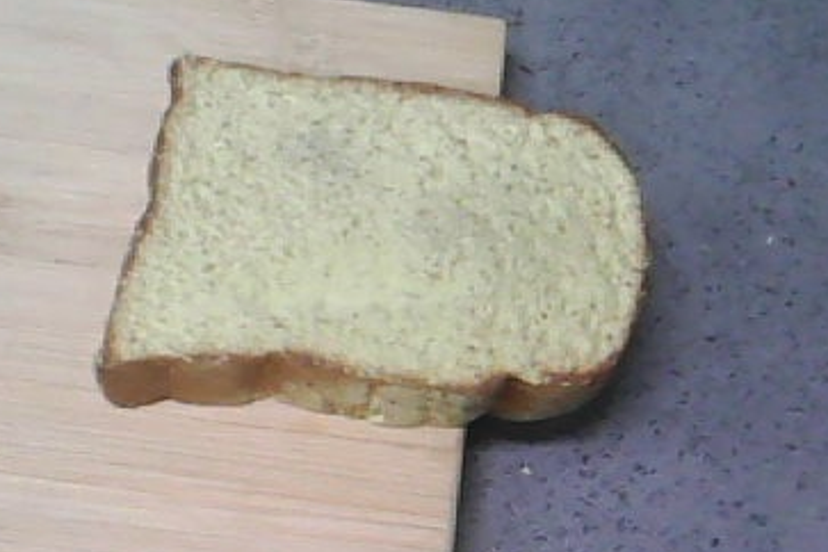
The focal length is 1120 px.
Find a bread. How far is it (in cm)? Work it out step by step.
Pixel: (370, 249)
Endpoints: (138, 229), (643, 291)
Apparent span = sqrt((643 - 138)**2 + (291 - 229)**2) = 509 px
Physical span ~ 13.8 cm
Distance from the camera = focal length * physical span / apparent span = 1120 * 13.8 / 509 = 30.4 cm
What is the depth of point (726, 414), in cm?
32.4
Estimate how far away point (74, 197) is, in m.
0.332
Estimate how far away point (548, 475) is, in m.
0.310
